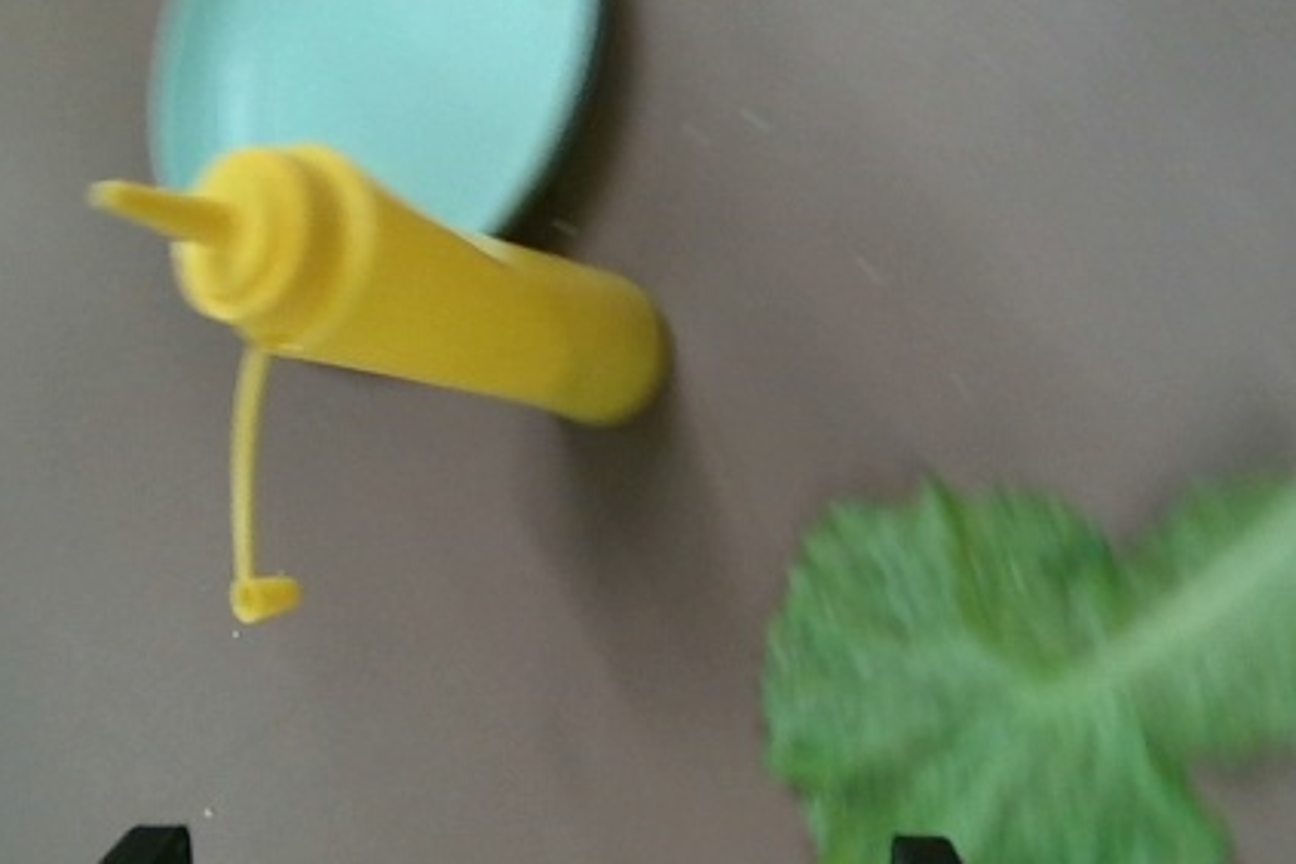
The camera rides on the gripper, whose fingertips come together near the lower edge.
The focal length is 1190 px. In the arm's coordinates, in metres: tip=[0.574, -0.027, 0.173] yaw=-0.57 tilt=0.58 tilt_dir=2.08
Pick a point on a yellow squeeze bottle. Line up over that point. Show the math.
Yellow squeeze bottle: pixel (298, 252)
Where the gripper would land: (899, 736)
Error right in the picture: about -0.076 m
Error up in the picture: about 0.104 m
Picture right, in the arm's axes = (cos(yaw), sin(yaw)) = (cos(-0.57), sin(-0.57)) = (0.842, -0.540)
Picture up, in the arm's axes = (-sin(yaw), cos(yaw)) = (0.540, 0.842)
Move = error right * picture right + error up * picture up = -0.076 * (0.842, -0.540) + 0.104 * (0.540, 0.842) = (-0.008, 0.129) m
Target = tip + move = (0.574, -0.027) + (-0.008, 0.129) = (0.566, 0.102) m
Length of the move = sqrt((-0.008)^2 + 0.129^2) = 0.129 m
Lined up already (within 0.02 m)? 0.129 >= 0.02, so no
